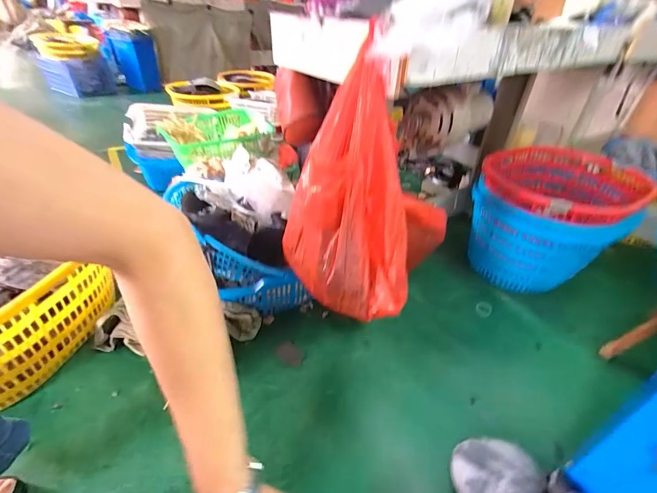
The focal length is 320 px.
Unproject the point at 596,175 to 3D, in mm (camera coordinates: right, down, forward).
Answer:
(1073, -284, 1295)

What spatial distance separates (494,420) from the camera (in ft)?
2.645

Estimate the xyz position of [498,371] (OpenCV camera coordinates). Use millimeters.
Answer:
(481, 354, 914)

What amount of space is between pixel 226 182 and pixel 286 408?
759 mm

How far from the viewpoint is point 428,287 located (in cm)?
112.5

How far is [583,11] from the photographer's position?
1387 millimetres

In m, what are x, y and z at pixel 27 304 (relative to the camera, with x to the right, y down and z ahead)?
(-0.659, 0.128, 0.702)

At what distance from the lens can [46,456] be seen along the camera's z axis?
2.302 ft

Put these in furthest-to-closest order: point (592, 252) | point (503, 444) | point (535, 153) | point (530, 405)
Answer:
point (535, 153)
point (592, 252)
point (530, 405)
point (503, 444)

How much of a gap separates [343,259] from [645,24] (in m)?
1.338

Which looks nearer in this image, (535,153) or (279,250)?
(279,250)

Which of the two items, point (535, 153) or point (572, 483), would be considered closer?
point (572, 483)

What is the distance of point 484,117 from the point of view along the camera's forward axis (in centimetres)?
97.9

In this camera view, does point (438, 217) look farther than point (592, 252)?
No

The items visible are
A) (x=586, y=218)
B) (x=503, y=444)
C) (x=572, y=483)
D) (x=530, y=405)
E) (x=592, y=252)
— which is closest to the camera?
(x=572, y=483)

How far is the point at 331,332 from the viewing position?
101.6 cm

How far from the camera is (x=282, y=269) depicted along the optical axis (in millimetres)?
896

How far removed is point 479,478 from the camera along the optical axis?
2.218 ft

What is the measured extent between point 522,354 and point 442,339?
0.790 feet

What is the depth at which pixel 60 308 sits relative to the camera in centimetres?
79.7

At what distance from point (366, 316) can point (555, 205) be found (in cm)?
68.0

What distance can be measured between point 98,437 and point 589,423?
3.874 ft

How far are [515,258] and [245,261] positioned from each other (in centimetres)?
89.9
